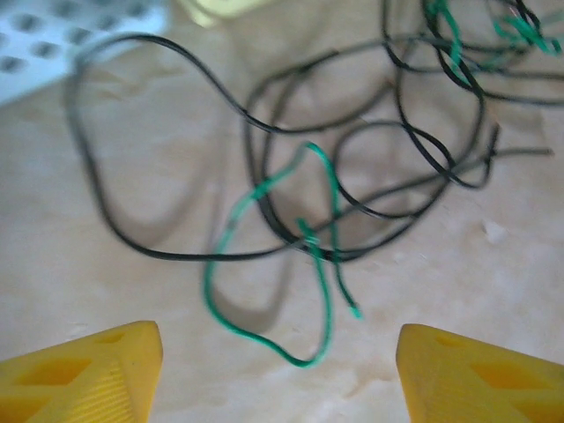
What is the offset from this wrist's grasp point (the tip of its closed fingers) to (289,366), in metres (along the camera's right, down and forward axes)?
(0.005, 0.035, 0.063)

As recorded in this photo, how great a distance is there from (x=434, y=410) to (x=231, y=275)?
10.4cm

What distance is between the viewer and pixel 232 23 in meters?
0.195

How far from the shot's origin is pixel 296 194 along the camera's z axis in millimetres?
178

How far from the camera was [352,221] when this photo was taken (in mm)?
181

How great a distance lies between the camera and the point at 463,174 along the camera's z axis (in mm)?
202

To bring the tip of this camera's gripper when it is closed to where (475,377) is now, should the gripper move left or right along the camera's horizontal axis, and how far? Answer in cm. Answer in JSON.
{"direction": "right", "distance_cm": 3.7}

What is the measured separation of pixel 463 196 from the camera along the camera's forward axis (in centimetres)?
19.8

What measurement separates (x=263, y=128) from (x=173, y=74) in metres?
0.055

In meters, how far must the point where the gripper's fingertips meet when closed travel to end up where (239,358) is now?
0.069

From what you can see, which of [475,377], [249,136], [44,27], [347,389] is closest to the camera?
[475,377]

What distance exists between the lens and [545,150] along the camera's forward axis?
21.9 centimetres

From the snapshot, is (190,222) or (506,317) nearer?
(190,222)

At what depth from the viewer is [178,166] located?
169 millimetres

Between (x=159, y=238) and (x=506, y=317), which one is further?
(x=506, y=317)

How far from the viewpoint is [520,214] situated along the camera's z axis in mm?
203

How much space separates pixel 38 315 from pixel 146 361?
0.087m

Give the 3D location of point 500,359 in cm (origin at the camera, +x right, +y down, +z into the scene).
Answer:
(4.7, 3.0, 7.1)

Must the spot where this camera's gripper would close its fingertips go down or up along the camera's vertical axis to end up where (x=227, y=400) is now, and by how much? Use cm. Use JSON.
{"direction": "down", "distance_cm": 4.6}

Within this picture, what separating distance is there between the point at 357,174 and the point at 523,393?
139 millimetres

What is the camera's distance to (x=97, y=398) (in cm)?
6.4

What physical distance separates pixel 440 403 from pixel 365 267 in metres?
0.105

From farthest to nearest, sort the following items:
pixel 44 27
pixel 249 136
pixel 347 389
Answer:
pixel 249 136, pixel 347 389, pixel 44 27

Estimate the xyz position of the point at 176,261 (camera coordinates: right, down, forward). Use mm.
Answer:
(-45, 21, 158)

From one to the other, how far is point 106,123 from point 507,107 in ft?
0.787

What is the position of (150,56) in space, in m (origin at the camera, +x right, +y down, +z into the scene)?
(-0.066, -0.083, 0.180)

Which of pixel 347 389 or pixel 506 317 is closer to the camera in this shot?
pixel 347 389
